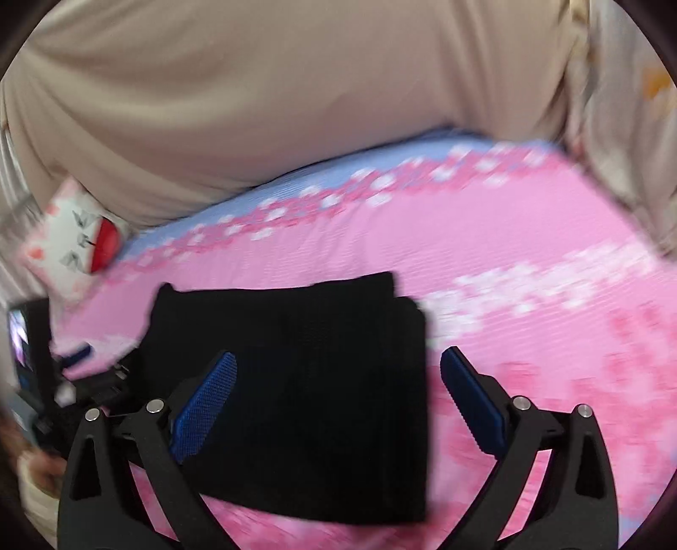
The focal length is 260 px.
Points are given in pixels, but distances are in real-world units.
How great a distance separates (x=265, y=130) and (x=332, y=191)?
0.494 feet

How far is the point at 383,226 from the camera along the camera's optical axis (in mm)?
294

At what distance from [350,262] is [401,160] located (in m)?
0.244

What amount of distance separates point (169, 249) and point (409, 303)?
48.2cm

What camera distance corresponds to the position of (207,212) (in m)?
0.515

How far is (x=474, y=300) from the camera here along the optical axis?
19.5 cm

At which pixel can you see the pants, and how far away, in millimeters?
[304,381], 180 millimeters

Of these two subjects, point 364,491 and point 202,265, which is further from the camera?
point 202,265

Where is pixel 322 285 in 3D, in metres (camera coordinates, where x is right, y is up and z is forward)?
(-0.016, -0.006, 0.243)

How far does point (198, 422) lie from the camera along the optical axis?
0.072 meters

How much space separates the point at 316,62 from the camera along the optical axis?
274mm

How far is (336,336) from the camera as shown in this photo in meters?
0.200

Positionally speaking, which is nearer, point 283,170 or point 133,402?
point 133,402

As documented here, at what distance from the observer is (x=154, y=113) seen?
0.292 m

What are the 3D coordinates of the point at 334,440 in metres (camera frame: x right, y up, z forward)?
(-0.003, -0.104, 0.144)

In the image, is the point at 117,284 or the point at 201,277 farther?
the point at 117,284

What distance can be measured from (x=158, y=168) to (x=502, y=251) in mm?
586

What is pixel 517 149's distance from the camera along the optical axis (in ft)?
1.097
